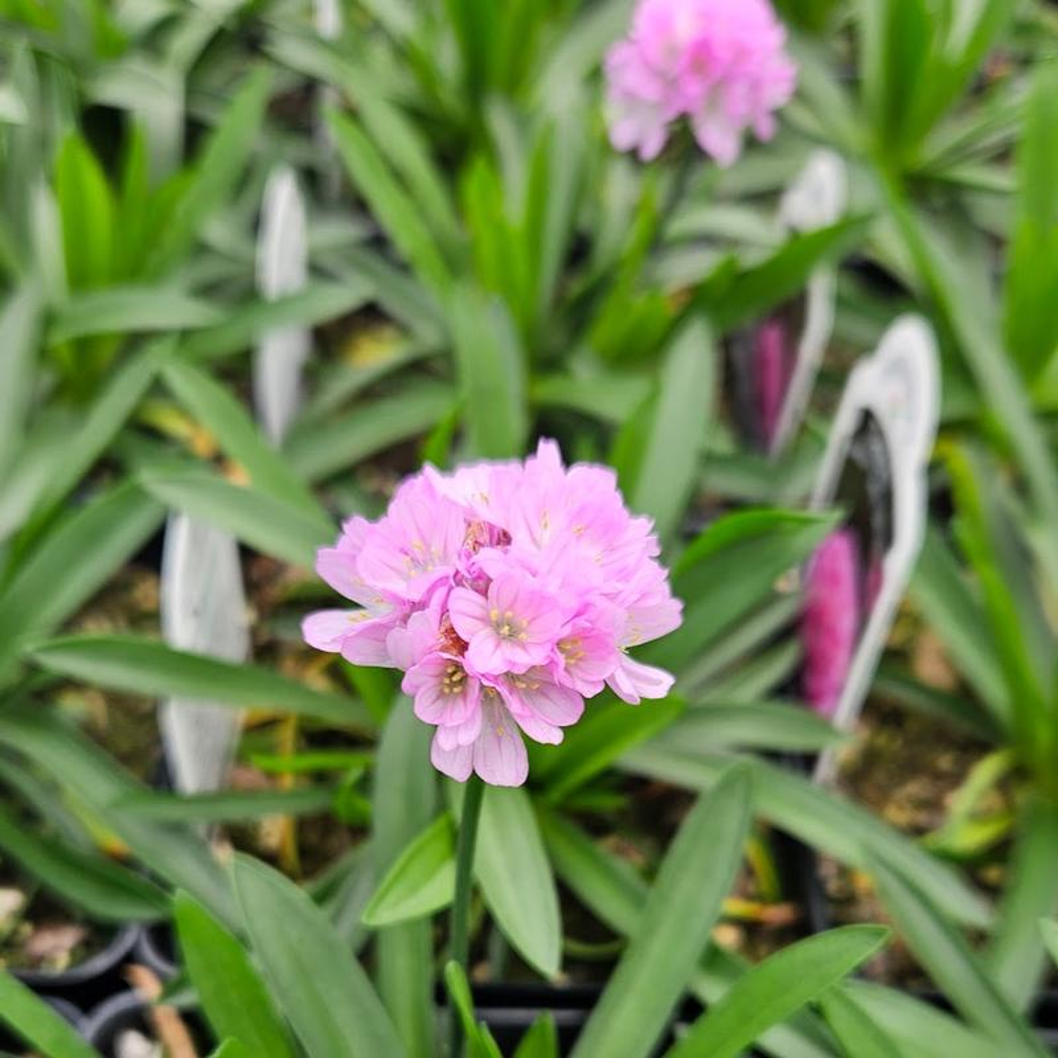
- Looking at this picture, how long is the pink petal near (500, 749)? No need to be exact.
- ~11 millimeters.
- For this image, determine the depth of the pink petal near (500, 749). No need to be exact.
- ~243 millimeters.
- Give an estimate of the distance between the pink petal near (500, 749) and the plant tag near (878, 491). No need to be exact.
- ~115 millimeters.
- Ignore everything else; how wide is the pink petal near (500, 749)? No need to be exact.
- ~6 millimeters.
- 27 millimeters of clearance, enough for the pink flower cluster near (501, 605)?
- No.
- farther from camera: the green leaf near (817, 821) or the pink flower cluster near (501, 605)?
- The green leaf.
